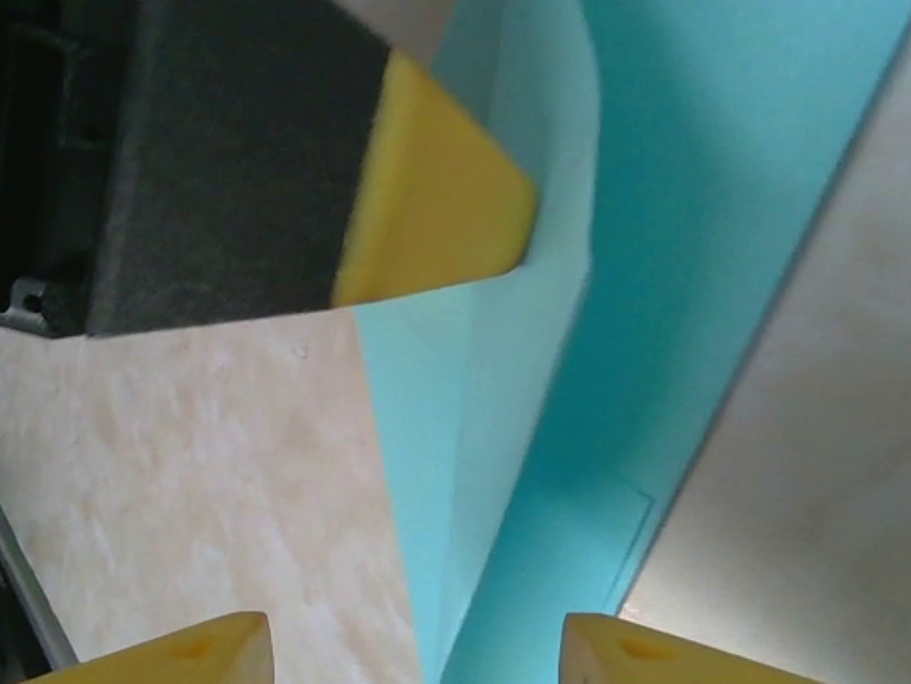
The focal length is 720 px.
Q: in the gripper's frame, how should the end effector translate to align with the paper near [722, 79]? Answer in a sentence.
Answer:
The planar move that aligns the end effector with the paper near [722, 79] is 5.2 cm right and 6.6 cm up.
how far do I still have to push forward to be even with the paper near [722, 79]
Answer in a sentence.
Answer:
Along where the gripper points, the separation between its tips and the paper near [722, 79] is 6.2 cm.
